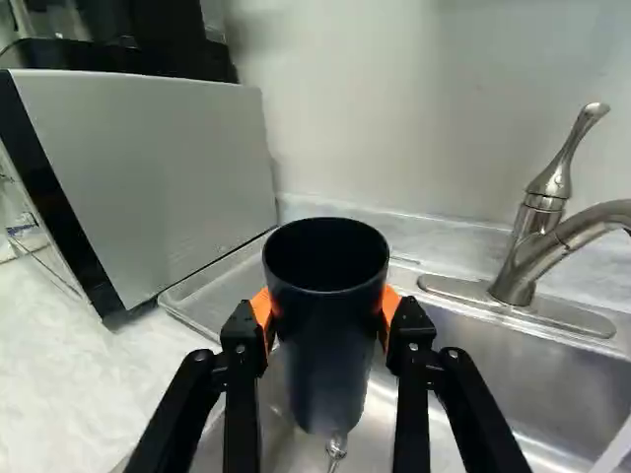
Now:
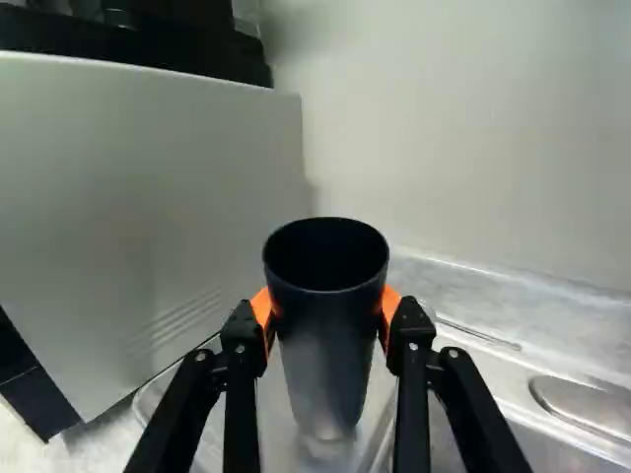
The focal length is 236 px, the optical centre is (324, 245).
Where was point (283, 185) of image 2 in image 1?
[251, 157]
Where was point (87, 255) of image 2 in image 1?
[126, 197]
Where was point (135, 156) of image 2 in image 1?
[150, 134]
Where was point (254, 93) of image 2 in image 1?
[225, 89]
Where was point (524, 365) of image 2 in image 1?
[418, 271]
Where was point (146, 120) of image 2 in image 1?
[155, 111]
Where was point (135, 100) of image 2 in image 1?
[148, 98]
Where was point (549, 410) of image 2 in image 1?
[425, 290]
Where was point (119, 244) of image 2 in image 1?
[144, 192]
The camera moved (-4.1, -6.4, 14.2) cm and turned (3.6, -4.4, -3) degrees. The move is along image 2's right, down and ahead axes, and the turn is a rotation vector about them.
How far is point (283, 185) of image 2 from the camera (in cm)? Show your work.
Same point in image 1: (251, 157)
Lens distortion: small
Corrected for the turn = (251, 157) rotated by (-3.6, 4.4, 3) degrees = (276, 172)
Parallax in y = 172 - 185 = -13 px
Pixels from centre = 172 - 245 = -73 px
Depth = (focal length × move down - pixels from centre × move ahead) / parallax = (236 × (-6.4) - (-73) × 14.2) / (-13) = (-1510.4 - (-1036.6)) / (-13) = -473.8 / (-13) = 36.4 cm
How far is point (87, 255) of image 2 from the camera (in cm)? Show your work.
Same point in image 1: (126, 197)
Lens distortion: small
Corrected for the turn = (126, 197) rotated by (-3.6, 4.4, 3) degrees = (159, 205)
Parallax in x = 159 - 87 = 72 px
Pixels from centre = 159 - 324 = -165 px
Depth = (focal length × move right - pixels from centre × move ahead) / parallax = (236 × (-4.1) - (-165) × 14.2) / 72 = (-967.6 - (-2343)) / 72 = 1375.4 / 72 = 19.1 cm
